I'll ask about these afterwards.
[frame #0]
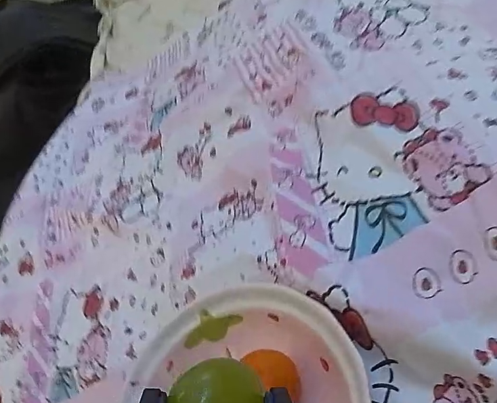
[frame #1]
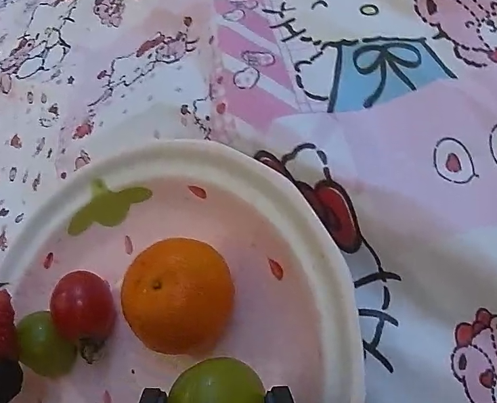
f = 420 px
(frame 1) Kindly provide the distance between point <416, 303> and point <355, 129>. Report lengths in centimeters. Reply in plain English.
Looks like 6 cm.
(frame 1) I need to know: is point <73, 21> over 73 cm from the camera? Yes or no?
no
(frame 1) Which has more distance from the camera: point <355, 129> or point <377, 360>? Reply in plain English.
Point <355, 129> lies farther out.
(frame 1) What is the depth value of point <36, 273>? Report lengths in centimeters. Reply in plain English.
Roughly 20 cm from the viewpoint.
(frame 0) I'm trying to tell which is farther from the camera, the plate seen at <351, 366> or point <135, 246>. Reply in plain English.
Point <135, 246> is deeper.
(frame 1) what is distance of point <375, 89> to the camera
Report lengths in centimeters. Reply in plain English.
Roughly 15 cm.
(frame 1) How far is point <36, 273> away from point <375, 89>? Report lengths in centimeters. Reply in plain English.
Straight line: 18 cm.
